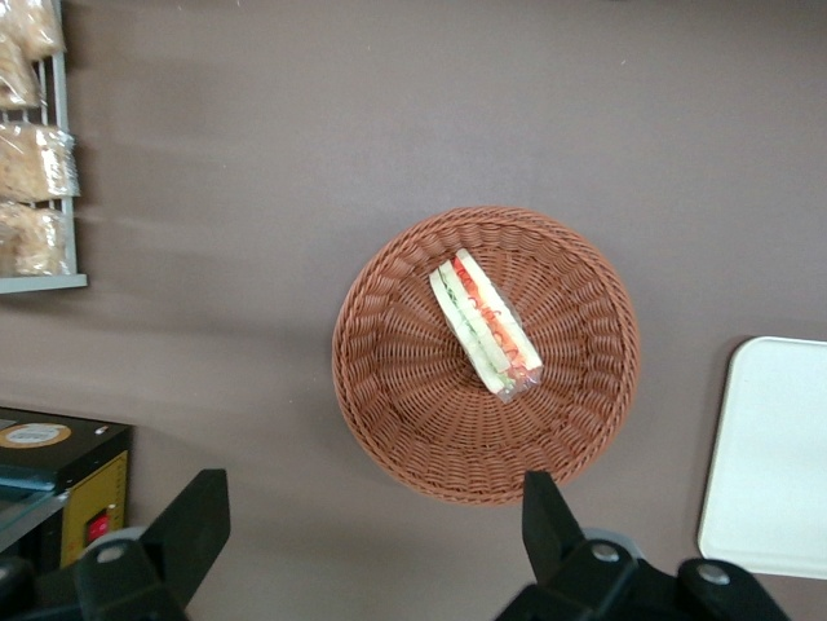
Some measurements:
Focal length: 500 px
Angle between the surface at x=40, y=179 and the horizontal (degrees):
2°
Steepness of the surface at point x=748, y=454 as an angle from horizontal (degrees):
0°
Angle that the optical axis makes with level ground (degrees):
83°
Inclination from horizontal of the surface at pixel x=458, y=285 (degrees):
49°
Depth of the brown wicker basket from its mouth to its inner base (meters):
0.044 metres
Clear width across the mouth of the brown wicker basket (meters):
0.275 metres
